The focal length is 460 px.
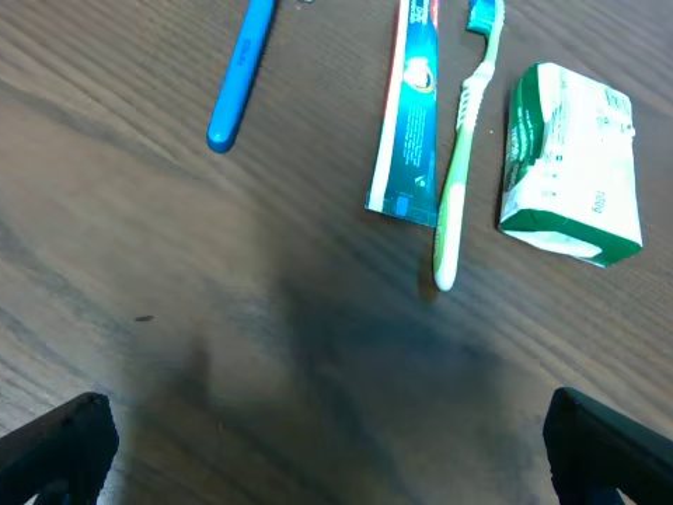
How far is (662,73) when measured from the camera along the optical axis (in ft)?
0.929

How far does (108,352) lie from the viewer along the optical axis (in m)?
0.157

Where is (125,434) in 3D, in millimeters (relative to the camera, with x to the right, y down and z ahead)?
(-71, 61, 150)

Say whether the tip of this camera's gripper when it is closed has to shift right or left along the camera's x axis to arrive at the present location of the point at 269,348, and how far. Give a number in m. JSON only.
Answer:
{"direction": "left", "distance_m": 0.020}

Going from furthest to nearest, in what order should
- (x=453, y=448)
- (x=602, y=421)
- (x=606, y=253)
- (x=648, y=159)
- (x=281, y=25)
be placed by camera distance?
(x=648, y=159), (x=281, y=25), (x=606, y=253), (x=453, y=448), (x=602, y=421)

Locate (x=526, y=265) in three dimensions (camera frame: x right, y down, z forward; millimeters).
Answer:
(86, 6, 210)

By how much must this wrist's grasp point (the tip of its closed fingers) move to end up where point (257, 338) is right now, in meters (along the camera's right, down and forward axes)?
(-0.025, -0.001, 0.076)

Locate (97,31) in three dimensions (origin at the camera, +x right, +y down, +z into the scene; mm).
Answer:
(-109, -101, 202)

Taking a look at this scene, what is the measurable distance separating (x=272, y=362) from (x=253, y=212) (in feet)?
0.203

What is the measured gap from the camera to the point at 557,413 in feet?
0.304

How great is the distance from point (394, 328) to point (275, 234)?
0.062 metres

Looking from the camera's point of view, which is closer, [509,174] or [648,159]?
[509,174]

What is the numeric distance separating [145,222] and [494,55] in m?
0.197

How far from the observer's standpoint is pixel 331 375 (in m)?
0.173

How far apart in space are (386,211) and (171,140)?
97 millimetres

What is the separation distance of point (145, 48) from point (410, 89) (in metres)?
0.124

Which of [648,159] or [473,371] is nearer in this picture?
[473,371]

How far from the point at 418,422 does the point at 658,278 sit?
0.145 m

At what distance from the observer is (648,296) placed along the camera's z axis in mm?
220

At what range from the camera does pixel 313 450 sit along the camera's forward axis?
6.37 inches

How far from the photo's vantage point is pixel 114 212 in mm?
175

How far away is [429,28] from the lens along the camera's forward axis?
22.5cm

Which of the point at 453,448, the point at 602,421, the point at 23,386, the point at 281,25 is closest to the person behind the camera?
the point at 602,421

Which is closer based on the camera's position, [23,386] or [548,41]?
[23,386]

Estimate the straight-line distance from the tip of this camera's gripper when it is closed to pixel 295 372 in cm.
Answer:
7.6

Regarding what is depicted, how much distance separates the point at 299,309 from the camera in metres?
0.179

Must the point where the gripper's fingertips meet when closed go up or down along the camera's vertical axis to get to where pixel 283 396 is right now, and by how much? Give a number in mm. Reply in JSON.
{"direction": "down", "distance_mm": 19}
